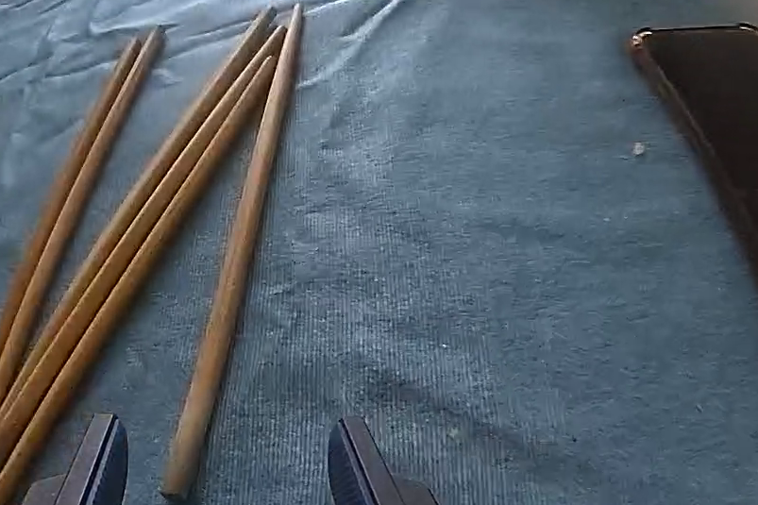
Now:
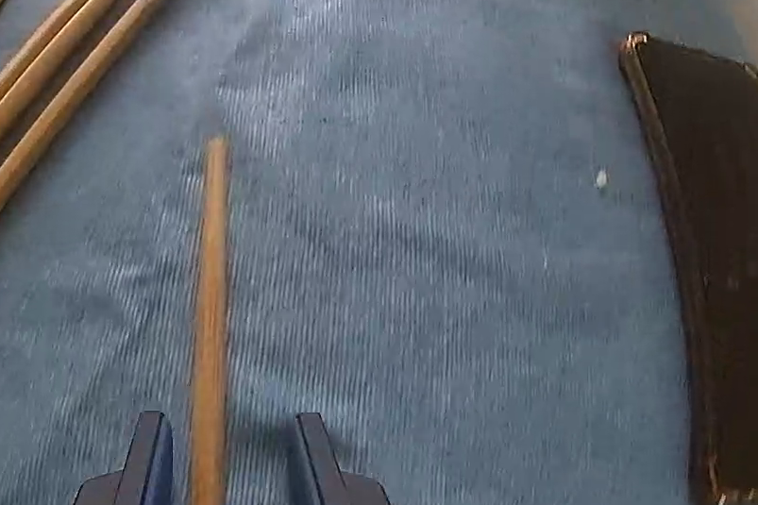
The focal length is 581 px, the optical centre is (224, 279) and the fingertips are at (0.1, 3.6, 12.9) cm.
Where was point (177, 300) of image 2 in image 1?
[319, 301]
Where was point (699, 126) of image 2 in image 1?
[709, 83]
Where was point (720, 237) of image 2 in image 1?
[750, 162]
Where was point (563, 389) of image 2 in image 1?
[645, 309]
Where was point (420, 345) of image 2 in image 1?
[518, 298]
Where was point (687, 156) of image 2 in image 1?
[705, 109]
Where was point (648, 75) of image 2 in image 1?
[658, 60]
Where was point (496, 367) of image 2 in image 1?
[584, 303]
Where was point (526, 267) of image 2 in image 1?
[591, 225]
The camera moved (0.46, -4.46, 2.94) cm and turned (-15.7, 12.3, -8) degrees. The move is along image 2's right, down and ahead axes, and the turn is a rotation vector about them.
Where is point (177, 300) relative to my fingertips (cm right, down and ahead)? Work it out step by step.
Match in image 1: (319, 301)
Lens distortion: small
With the camera's turn undone = (319, 301) rotated by (15.7, -12.3, 8) degrees = (201, 144)
Shift in y = 144 - 300 = -156 px
Pixels from centre = 144 - 279 = -135 px
Depth = (focal length × move down - pixels from centre × move ahead) / shift = (581 × (-4.46) - (-135) × 2.94) / (-156) = (-2591.26 - (-396.9)) / (-156) = -2194.36 / (-156) = 14.1 cm
Right of the camera = (x - centre x) × depth / focal length = (177 - 224) × 14.1 / 581 = -1.1 cm
Down from the camera = (y - centre y) × depth / focal length = (300 - 279) × 14.1 / 581 = 0.5 cm
From the fingertips = (right, down, depth) - fingertips = (-1.1, 0.5, 14.1) - (0.1, 3.6, 12.9) = (-1.2, -3.1, 1.2) cm
Between the fingers? no
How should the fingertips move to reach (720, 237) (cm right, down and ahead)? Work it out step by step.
Match in image 1: (750, 162)
Lens distortion: large, but it has little effect on this depth
With the camera's turn undone = (750, 162) rotated by (15.7, -12.3, 8) degrees = (605, 79)
Shift in y = 79 - 237 = -158 px
Pixels from centre = 79 - 279 = -200 px
Depth = (focal length × move down - pixels from centre × move ahead) / shift = (581 × (-4.46) - (-200) × 2.94) / (-158) = (-2591.26 - (-588)) / (-158) = -2003.26 / (-158) = 12.7 cm
Right of the camera ≈ 15.0 cm
Down from the camera ≈ -1.3 cm
From the fingertips = (right, down, depth) - fingertips = (15.0, -1.3, 12.7) - (0.1, 3.6, 12.9) = (14.9, -4.9, -0.2) cm
Between the fingers? no
